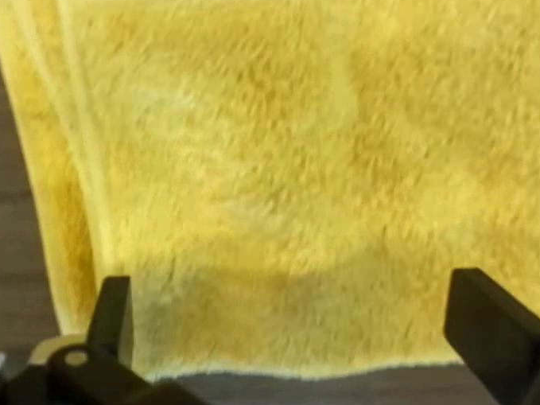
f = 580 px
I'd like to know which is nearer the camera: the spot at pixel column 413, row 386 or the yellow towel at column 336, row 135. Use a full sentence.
Between the spot at pixel column 413, row 386 and the yellow towel at column 336, row 135, the one more in the foreground is the yellow towel at column 336, row 135.
